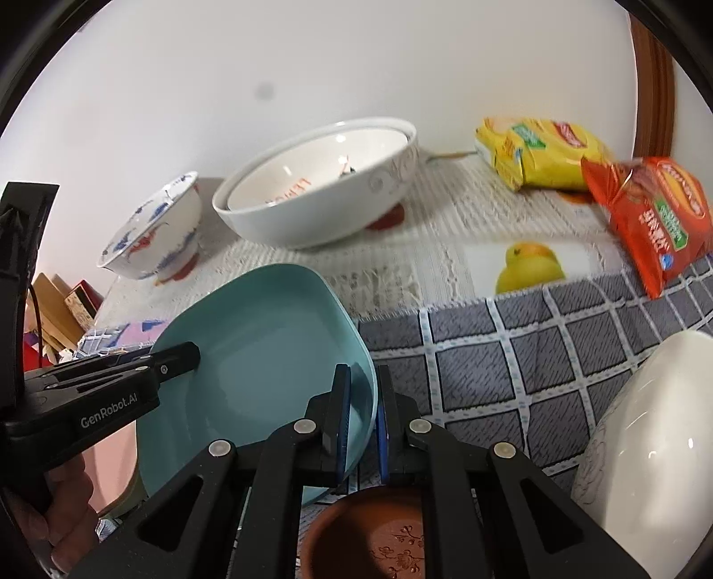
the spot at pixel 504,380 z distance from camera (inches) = 4.8
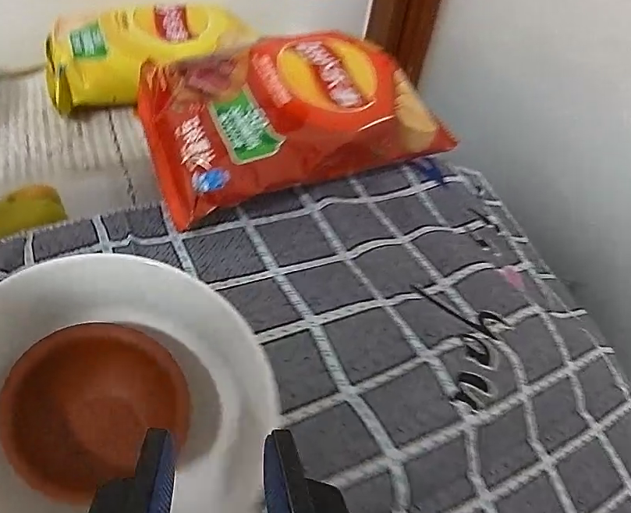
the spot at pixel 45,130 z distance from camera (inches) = 12.1
